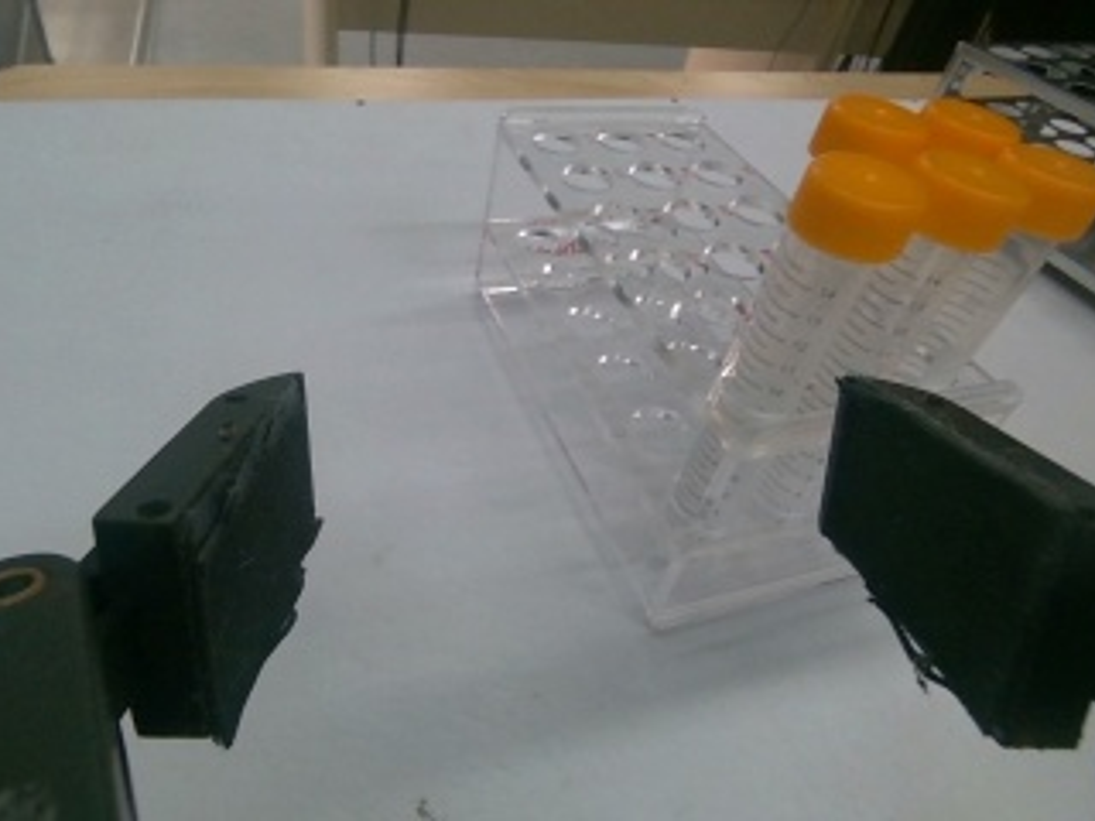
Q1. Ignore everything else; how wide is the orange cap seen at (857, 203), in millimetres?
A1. About 20 mm.

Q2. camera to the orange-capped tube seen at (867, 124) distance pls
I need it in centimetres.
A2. About 14.8 cm.

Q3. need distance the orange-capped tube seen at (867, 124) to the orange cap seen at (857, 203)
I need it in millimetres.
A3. About 37 mm.

